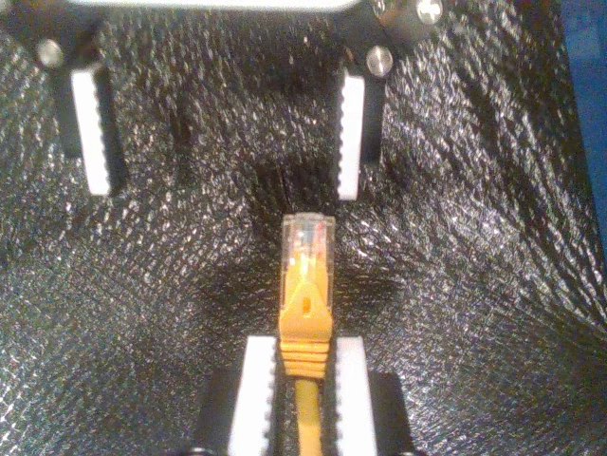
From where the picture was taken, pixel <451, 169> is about 40 centimeters away.
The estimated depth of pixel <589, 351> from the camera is 39 centimeters.
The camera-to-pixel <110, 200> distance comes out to 40 centimeters.
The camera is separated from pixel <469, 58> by 41 centimeters.
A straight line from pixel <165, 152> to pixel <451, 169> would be 20 centimeters long.
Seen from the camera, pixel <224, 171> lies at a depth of 40 centimeters.
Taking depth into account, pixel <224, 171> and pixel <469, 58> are 19 centimeters apart.
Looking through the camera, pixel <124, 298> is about 40 centimeters away.
